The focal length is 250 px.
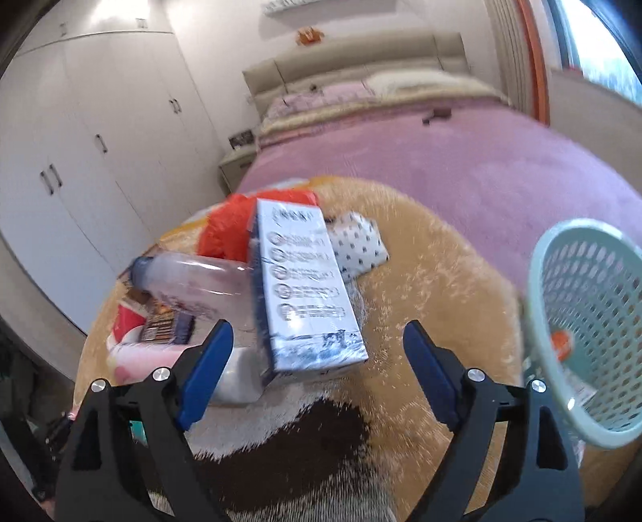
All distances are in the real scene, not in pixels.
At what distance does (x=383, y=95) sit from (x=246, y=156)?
1175mm

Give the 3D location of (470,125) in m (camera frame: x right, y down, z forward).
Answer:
(0.722, -0.653, 0.898)

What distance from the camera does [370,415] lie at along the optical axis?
126 millimetres

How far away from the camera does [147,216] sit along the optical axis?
45.09 inches

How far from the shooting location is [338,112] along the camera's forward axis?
1.247 m

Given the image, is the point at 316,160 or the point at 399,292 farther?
the point at 316,160

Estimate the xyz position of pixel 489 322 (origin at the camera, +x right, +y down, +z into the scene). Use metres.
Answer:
(0.117, 0.042, 0.138)

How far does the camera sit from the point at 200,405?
0.228ft

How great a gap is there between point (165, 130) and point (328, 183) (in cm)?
166.6

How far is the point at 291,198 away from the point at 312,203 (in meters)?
0.020

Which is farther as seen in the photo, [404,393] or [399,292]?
[399,292]

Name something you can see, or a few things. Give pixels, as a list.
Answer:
- blue-and-white carton [307, 283]
- pale green basket [540, 281]

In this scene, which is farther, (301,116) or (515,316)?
(301,116)

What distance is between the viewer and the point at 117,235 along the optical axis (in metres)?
0.914

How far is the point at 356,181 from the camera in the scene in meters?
0.308

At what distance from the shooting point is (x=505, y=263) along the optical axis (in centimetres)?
36.8

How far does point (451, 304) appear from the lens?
0.157m
